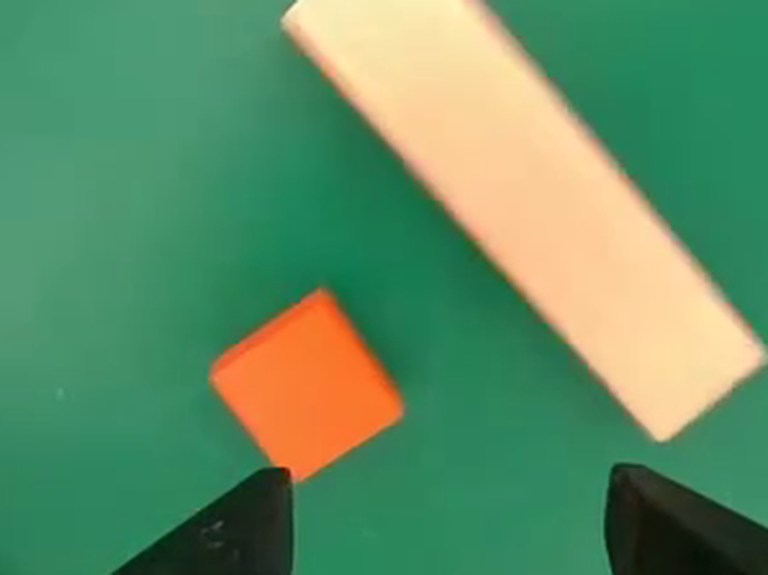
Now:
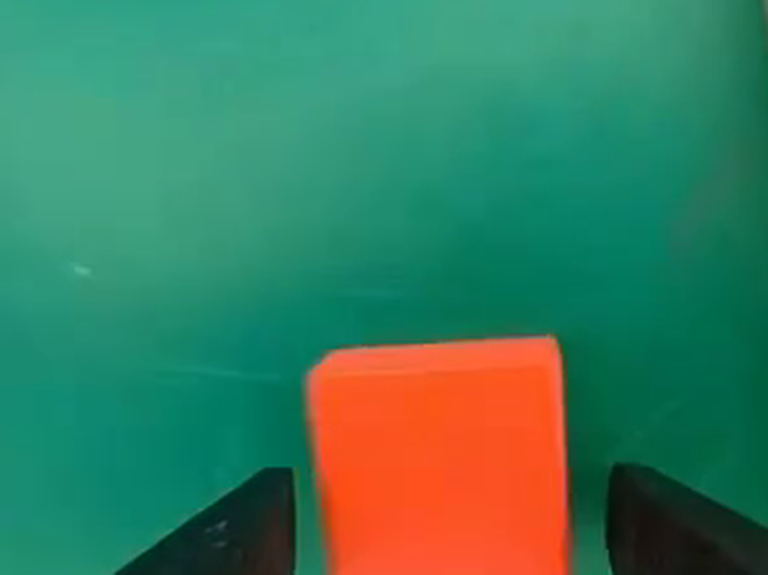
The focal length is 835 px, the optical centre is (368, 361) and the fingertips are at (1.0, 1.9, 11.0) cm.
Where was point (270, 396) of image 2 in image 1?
[200, 400]
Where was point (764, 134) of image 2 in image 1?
[364, 126]
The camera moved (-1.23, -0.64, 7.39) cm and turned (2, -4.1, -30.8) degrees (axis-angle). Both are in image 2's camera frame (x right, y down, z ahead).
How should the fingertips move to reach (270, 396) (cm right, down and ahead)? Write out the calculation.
In image 1: (200, 400)
Lens distortion: small
Corrected for the turn = (200, 400) rotated by (-2, 4.1, 30.8) degrees = (255, 352)
Parallax in y = 352 - 396 = -44 px
Pixels from centre = 352 - 361 = -9 px
Depth = (focal length * move down - pixels from centre * move ahead) / parallax = (835 * (-0.64) - (-9) * 7.39) / (-44) = (-534.4 - (-66.51)) / (-44) = -467.89 / (-44) = 10.6 cm
Right of the camera = (x - centre x) * depth / focal length = (270 - 368) * 10.6 / 835 = -1.2 cm
Down from the camera = (y - centre y) * depth / focal length = (396 - 361) * 10.6 / 835 = 0.4 cm
Offset = (right, down, depth) - fingertips = (-1.2, 0.4, 10.6) - (1.0, 1.9, 11.0) = (-2.2, -1.5, -0.4) cm
Would the fingertips close on that exact spot? maybe
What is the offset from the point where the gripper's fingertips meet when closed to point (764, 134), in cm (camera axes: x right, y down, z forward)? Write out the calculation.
In image 1: (364, 126)
Lens distortion: small
Corrected for the turn = (364, 126) rotated by (-2, 4.1, 30.8) degrees = (534, 201)
Parallax in x = 534 - 764 = -230 px
Pixels from centre = 534 - 368 = 166 px
Depth = (focal length * move right - pixels from centre * move ahead) / parallax = (835 * (-1.23) - 166 * 7.39) / (-230) = (-1027.05 - 1226.74) / (-230) = -2253.79 / (-230) = 9.8 cm
Right of the camera = (x - centre x) * depth / focal length = (764 - 368) * 9.8 / 835 = 4.6 cm
Down from the camera = (y - centre y) * depth / focal length = (134 - 361) * 9.8 / 835 = -2.7 cm
Offset = (right, down, depth) - fingertips = (4.6, -2.7, 9.8) - (1.0, 1.9, 11.0) = (3.6, -4.6, -1.2) cm
Would the fingertips close on that exact spot? no
